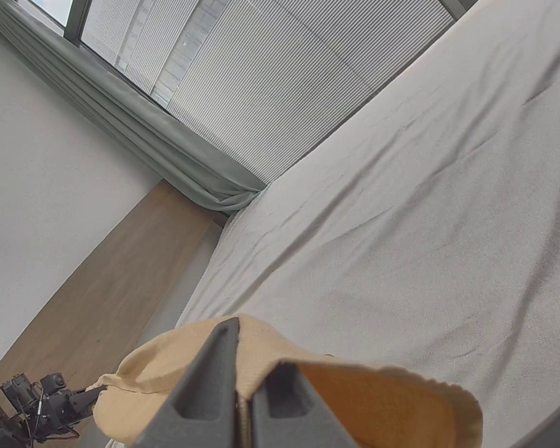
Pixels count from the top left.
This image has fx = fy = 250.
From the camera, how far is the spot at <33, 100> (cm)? 99.0 cm
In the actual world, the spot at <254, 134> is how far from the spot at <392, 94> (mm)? 757 mm
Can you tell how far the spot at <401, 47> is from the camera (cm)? 90.5 cm
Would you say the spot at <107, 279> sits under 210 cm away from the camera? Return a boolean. true
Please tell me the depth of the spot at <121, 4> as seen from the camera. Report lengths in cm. 90.3 cm
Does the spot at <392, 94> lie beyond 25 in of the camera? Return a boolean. true
